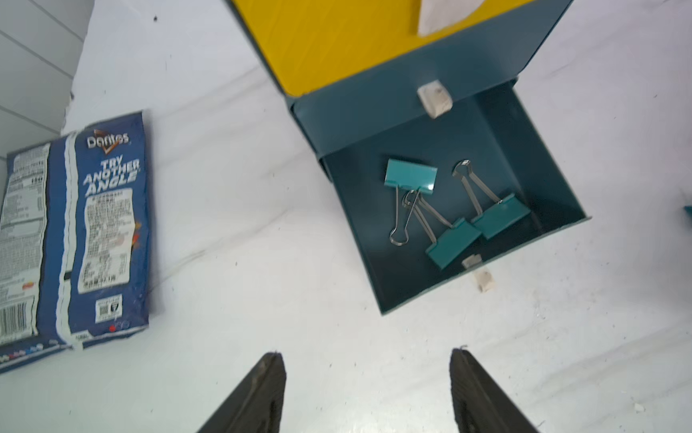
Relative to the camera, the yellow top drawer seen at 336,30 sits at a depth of 119 millimetres.
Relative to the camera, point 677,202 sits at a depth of 252 millimetres.
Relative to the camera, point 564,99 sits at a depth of 283 millimetres.
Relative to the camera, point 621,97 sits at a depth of 277 millimetres.
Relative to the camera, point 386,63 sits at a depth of 150 millimetres.
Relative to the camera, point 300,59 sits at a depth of 127 millimetres.
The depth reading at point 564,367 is 241 millimetres.
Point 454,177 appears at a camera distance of 279 millimetres.
